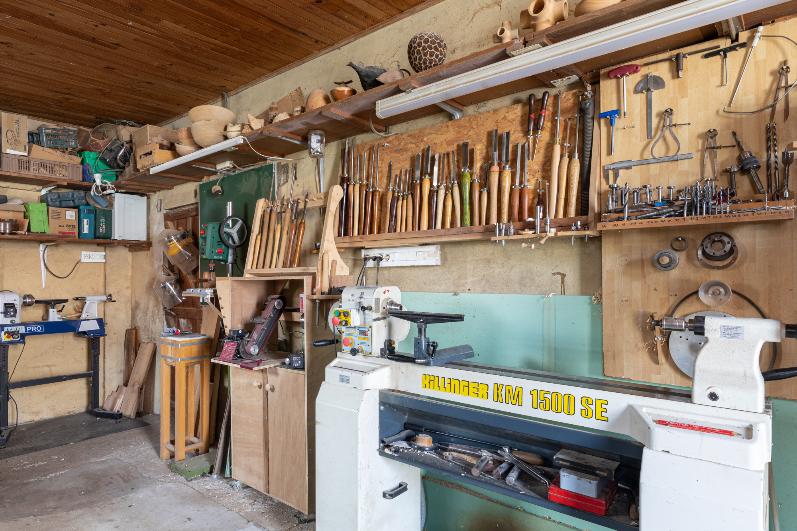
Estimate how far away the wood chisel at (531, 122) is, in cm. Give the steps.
Edge pixels: (532, 93), (529, 159)
True size ≈ 29.6 cm
Size in pixels = √((532 - 529)² + (159 - 93)²) = 66 px
Focal length ≈ 470 px
Distance = focal length × true size / size in pixels = 470 × 29.6 / 66 = 210.8 cm
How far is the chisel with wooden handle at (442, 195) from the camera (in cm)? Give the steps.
Edge pixels: (445, 153), (440, 229)
True size ≈ 38.3 cm
Size in pixels = √((445 - 440)² + (229 - 153)²) = 76 px
Distance = focal length × true size / size in pixels = 470 × 38.3 / 76 = 236.9 cm
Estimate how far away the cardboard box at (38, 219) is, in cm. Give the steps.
Edge pixels: (37, 202), (37, 233)
True size ≈ 27.7 cm
Size in pixels = 233 - 202 = 31 px
Distance = focal length × true size / size in pixels = 470 × 27.7 / 31 = 420.0 cm
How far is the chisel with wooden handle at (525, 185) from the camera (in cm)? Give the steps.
Edge pixels: (525, 143), (525, 221)
True size ≈ 35.4 cm
Size in pixels = 221 - 143 = 78 px
Distance = focal length × true size / size in pixels = 470 × 35.4 / 78 = 213.3 cm
